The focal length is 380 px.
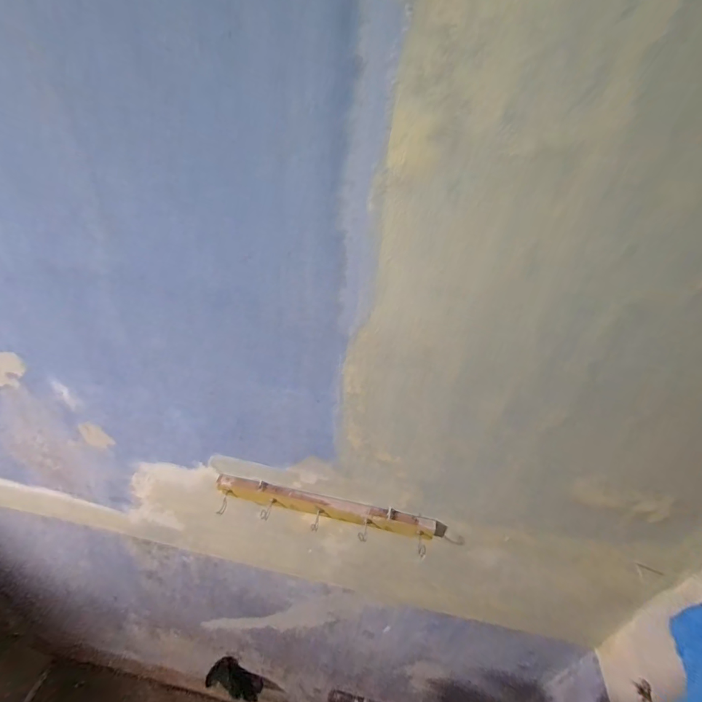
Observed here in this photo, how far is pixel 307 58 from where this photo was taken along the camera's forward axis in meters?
0.317

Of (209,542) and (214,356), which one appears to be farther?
(209,542)

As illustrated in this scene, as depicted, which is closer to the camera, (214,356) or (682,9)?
(682,9)

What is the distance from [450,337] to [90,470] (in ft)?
2.675

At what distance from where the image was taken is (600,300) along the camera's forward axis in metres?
0.384

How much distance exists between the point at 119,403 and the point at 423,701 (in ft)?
4.492

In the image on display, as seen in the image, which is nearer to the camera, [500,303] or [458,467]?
[500,303]

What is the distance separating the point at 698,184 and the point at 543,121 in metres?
0.143

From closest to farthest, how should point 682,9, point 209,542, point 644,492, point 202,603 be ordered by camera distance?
1. point 682,9
2. point 644,492
3. point 209,542
4. point 202,603

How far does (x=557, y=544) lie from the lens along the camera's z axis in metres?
0.594

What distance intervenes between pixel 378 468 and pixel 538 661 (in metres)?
0.808

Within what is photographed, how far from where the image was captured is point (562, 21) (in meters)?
0.275

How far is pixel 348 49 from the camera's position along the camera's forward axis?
305mm

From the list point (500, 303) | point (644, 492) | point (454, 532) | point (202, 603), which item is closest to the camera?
point (500, 303)

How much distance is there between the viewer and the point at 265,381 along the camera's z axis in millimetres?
537

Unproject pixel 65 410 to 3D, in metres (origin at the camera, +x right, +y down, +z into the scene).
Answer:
(-0.522, 0.110, 0.686)

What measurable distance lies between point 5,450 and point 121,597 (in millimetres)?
796

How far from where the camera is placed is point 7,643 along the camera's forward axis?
1.234m

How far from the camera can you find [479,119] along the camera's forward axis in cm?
31.6

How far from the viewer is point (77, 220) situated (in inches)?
17.62

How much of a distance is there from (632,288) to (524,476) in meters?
0.295

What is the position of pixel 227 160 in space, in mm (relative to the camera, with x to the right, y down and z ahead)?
(-125, -192, 379)

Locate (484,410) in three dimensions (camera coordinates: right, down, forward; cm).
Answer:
(17.6, 7.8, 49.6)
